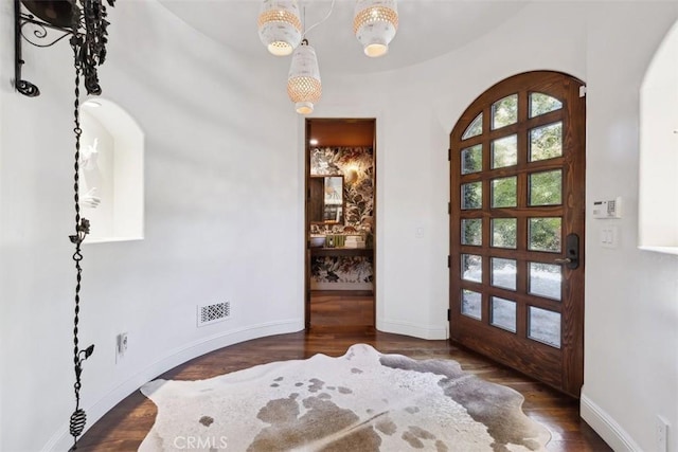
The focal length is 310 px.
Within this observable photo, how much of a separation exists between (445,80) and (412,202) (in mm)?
1234

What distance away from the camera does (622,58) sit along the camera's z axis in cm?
161

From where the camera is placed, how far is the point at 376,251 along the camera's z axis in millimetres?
3424

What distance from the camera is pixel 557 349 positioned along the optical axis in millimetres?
2170

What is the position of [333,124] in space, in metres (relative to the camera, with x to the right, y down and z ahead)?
(-0.07, -1.30, 3.94)

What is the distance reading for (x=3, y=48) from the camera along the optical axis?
1.21 meters

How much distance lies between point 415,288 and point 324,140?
9.37 feet

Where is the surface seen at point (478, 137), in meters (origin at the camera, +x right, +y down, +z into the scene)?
(1.27, -0.81, 2.80)

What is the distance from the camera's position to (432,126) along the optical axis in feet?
10.3

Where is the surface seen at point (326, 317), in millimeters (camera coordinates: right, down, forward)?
(-154, 1150, 3887)

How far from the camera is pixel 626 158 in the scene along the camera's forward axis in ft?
5.18

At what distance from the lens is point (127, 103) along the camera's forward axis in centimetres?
206

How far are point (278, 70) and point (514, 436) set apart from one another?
11.7 feet

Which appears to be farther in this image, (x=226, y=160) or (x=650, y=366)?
(x=226, y=160)

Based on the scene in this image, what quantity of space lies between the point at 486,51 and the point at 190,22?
2.54 m

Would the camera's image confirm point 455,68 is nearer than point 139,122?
No

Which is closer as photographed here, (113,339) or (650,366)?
(650,366)

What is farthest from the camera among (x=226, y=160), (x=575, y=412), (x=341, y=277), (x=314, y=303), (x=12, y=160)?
(x=341, y=277)

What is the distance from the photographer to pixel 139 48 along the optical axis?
7.03 feet

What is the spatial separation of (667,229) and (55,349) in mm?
3001

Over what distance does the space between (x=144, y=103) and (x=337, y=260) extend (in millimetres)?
3759

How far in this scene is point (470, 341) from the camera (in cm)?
287

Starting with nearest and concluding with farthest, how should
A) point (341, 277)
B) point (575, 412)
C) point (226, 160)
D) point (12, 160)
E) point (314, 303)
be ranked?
point (12, 160), point (575, 412), point (226, 160), point (314, 303), point (341, 277)
